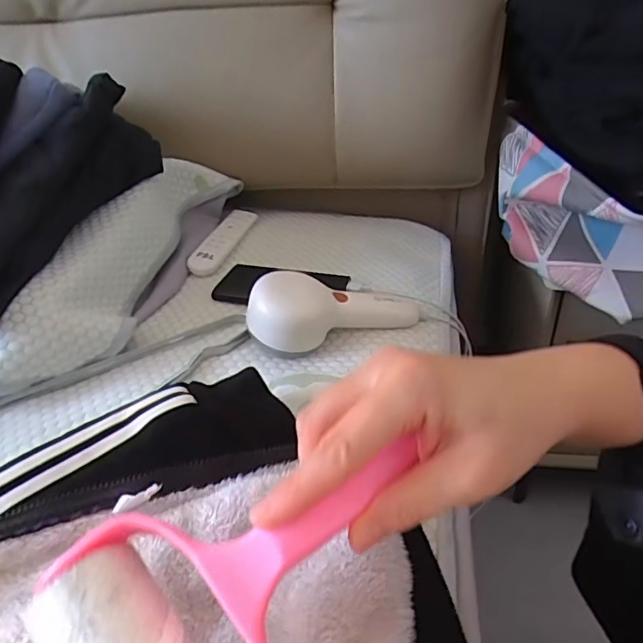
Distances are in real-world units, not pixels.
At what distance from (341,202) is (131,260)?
1.134ft

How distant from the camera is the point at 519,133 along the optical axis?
63.4cm

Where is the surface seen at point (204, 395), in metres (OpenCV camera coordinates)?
(-0.087, 0.054, 0.396)

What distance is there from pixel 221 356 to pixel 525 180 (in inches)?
16.09

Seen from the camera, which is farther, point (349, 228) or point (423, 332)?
point (349, 228)

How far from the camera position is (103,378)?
0.496m

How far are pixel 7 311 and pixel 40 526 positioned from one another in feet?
0.760

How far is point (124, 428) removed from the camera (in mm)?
371

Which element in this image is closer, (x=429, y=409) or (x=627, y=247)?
(x=429, y=409)

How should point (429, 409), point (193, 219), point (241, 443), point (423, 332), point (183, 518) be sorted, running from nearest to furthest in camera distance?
point (429, 409) → point (183, 518) → point (241, 443) → point (423, 332) → point (193, 219)

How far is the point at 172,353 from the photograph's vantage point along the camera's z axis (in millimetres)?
520

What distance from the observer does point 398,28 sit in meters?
0.622

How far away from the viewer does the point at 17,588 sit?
294 mm

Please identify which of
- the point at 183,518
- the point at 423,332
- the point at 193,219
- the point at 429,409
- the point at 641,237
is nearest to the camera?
the point at 429,409

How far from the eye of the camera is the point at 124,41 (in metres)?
0.715

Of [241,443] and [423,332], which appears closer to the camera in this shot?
[241,443]

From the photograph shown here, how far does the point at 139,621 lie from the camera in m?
0.213

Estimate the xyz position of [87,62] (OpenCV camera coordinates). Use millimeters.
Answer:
(-319, -353, 720)

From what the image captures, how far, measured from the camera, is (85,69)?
72.3 cm

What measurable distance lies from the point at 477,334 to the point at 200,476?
36.37 inches

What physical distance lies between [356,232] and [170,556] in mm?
503

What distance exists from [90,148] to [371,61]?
39.0 cm

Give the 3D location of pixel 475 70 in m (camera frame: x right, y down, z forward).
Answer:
(0.213, -0.347, 0.727)
